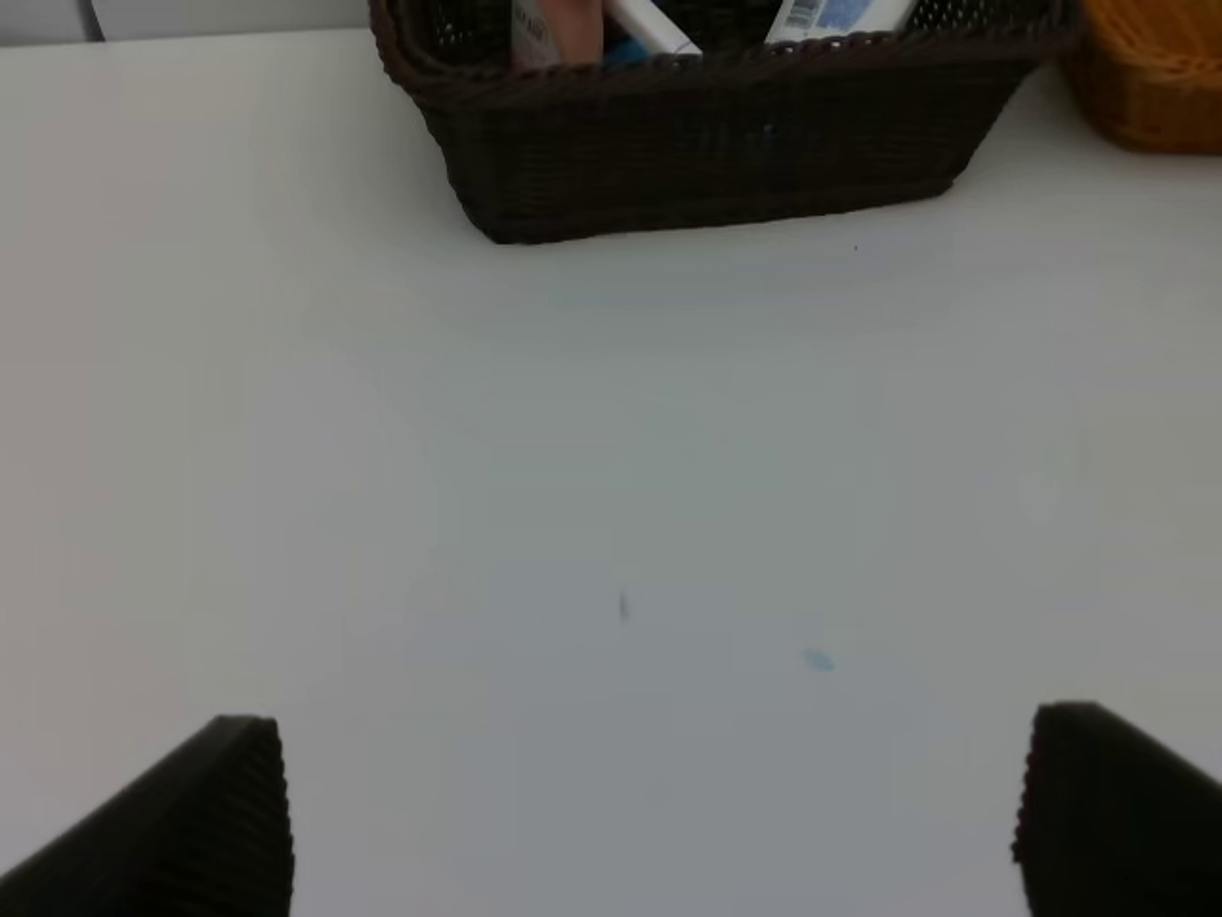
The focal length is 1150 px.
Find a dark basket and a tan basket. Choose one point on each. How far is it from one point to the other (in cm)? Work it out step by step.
Dark basket: at (749, 132), depth ≈ 46.2 cm
Tan basket: at (1142, 75), depth ≈ 51.6 cm
Gap in the image plane ≈ 18.4 cm
Depth gap = 51.6 − 46.2 = 5.4 cm
Distance = √(gap in the image plane² + depth gap²) = √(18.4² + 5.4²) = 19.2 cm
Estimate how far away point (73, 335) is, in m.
0.461
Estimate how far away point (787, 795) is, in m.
0.349
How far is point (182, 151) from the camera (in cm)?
53.7
